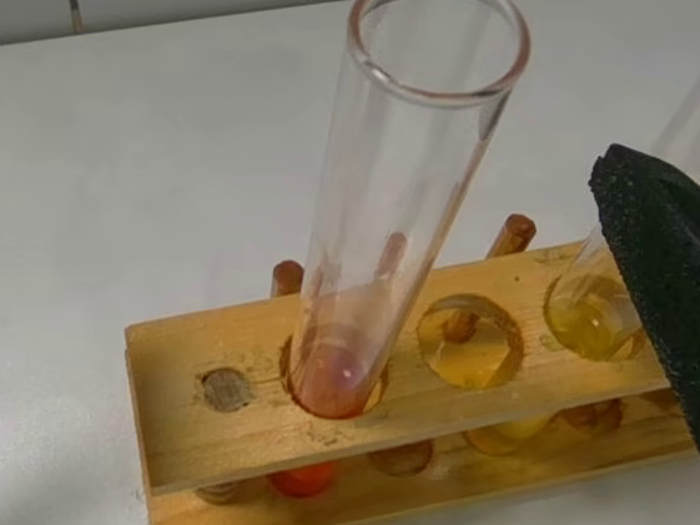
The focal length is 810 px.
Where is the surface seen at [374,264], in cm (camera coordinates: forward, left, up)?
(12.0, -0.3, 0.0)

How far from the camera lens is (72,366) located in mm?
257

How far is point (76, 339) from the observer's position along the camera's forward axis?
262 millimetres

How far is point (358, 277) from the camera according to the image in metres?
0.123

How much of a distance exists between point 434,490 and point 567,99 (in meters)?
0.184

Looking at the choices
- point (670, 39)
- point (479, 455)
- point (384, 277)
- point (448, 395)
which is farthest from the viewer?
point (670, 39)

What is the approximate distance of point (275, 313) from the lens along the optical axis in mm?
177

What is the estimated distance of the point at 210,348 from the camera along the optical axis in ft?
0.558

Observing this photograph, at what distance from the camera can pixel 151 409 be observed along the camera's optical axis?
0.162 meters

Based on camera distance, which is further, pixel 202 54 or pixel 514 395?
pixel 202 54

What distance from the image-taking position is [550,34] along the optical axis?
369 millimetres

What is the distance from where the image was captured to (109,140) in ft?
1.004

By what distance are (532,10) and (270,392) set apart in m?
0.270

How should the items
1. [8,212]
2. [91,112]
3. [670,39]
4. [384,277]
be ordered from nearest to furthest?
[384,277]
[8,212]
[91,112]
[670,39]

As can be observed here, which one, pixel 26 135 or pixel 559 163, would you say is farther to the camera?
pixel 559 163

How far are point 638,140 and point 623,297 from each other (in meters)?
0.190

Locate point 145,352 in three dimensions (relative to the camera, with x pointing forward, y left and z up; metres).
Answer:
(0.167, 0.043, -0.019)

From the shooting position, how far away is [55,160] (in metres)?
0.298

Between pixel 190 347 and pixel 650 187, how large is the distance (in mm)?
94

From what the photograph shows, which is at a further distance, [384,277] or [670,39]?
[670,39]

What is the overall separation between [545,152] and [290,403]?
0.658 ft

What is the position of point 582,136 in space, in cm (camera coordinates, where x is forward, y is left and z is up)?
(34.0, -9.1, 5.1)

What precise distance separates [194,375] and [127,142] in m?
0.166
